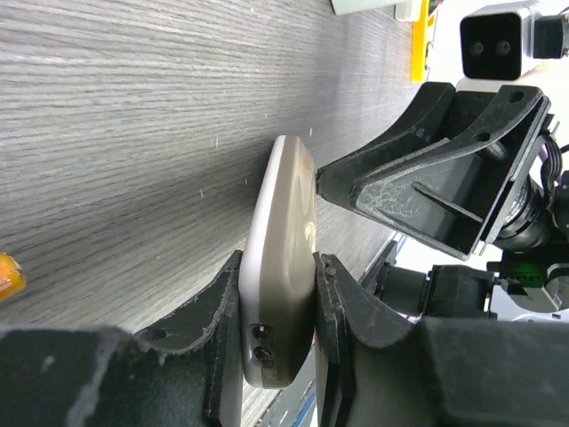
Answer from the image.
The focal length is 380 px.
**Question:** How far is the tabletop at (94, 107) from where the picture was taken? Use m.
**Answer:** 0.113 metres

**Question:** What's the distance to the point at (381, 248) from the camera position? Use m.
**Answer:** 0.567 metres

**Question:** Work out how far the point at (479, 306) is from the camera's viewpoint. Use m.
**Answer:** 0.449 metres

